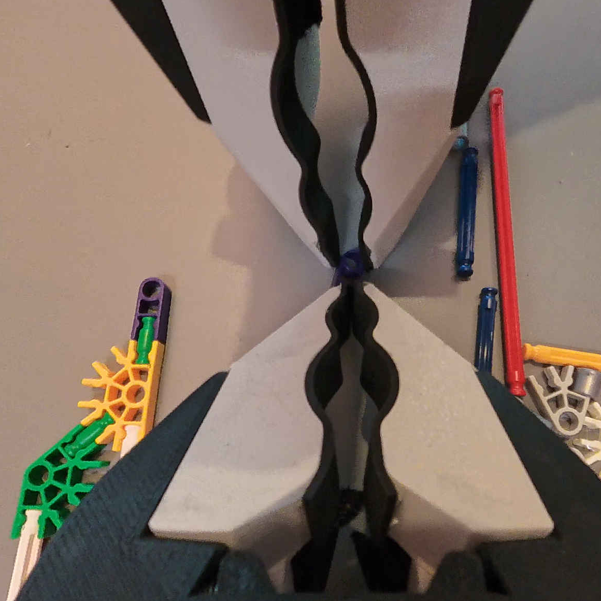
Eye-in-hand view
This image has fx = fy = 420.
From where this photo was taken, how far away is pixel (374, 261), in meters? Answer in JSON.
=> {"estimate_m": 0.147}
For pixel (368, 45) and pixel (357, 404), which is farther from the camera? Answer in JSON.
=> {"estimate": "pixel (357, 404)"}
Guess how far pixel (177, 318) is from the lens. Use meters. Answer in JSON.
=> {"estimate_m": 0.162}
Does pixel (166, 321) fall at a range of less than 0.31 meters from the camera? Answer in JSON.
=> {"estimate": true}
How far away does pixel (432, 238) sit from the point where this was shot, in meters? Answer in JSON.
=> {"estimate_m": 0.163}
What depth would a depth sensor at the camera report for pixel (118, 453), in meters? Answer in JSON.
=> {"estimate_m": 0.147}
